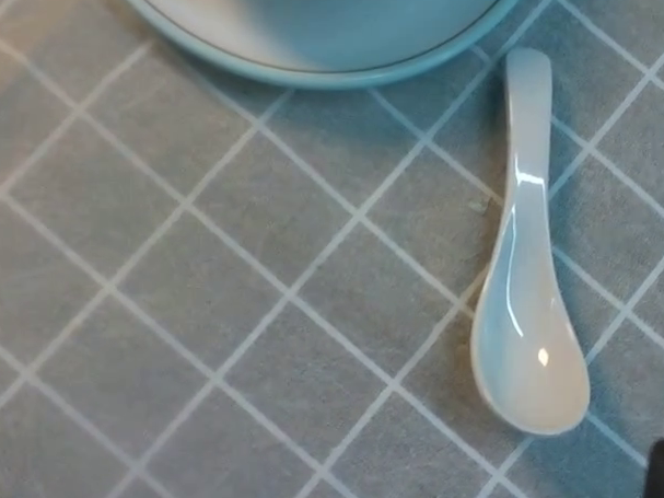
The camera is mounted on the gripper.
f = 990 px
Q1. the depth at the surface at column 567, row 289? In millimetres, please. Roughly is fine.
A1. 358

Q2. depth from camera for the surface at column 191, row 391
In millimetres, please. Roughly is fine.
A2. 336

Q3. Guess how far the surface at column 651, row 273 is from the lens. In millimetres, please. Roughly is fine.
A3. 363

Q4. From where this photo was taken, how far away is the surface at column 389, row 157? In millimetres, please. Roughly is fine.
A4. 359

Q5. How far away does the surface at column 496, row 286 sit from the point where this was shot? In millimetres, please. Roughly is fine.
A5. 346

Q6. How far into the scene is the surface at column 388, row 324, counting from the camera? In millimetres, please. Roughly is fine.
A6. 347

